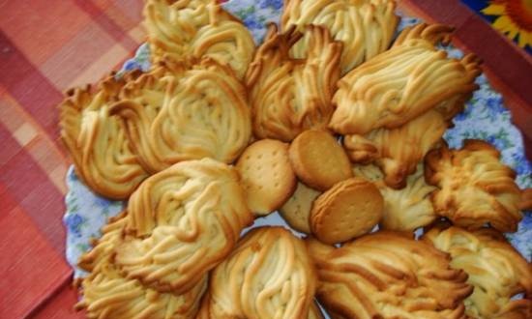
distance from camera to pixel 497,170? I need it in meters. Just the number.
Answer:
0.635
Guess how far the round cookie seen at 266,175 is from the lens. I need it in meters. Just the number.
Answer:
0.632
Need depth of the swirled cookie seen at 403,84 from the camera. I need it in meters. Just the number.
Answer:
0.640
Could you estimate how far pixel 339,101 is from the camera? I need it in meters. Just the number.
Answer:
0.640
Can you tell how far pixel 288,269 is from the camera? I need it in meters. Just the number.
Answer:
0.604
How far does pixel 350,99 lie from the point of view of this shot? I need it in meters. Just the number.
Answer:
0.636
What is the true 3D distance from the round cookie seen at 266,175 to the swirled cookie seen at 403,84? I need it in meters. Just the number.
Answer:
0.102
